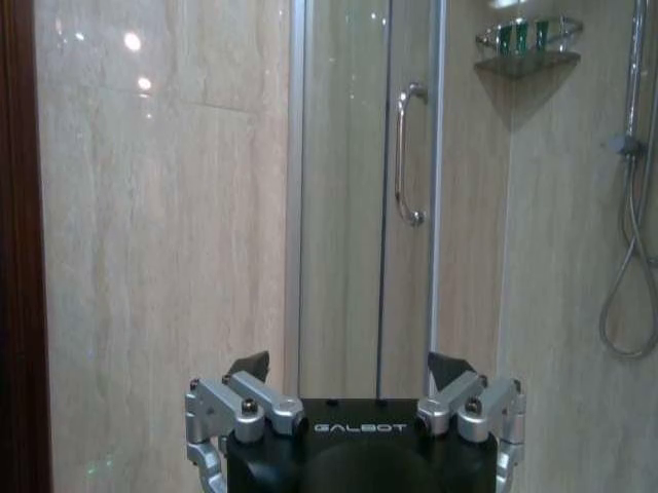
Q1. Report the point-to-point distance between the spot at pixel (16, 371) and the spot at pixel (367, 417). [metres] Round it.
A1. 0.83 m.

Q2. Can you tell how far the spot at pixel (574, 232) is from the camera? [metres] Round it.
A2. 1.04 m.

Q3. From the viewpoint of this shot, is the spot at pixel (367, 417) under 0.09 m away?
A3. No.

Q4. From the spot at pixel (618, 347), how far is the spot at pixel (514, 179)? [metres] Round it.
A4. 0.51 m.

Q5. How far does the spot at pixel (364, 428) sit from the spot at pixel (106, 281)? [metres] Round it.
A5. 0.77 m.

